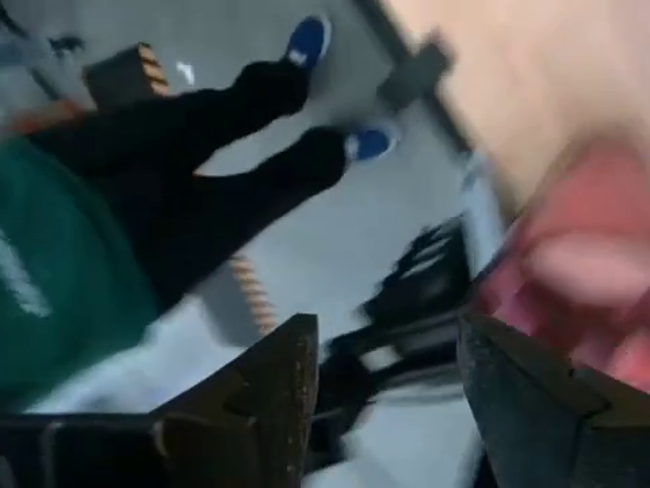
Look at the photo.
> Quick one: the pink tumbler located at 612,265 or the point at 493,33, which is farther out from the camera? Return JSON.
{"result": "point at 493,33"}
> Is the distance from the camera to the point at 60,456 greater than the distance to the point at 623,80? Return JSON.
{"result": false}
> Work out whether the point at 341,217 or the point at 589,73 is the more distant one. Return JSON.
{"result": "point at 341,217"}
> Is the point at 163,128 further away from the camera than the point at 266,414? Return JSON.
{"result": true}
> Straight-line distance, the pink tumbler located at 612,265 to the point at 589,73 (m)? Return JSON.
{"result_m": 0.121}
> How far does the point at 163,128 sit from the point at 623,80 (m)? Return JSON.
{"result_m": 0.550}
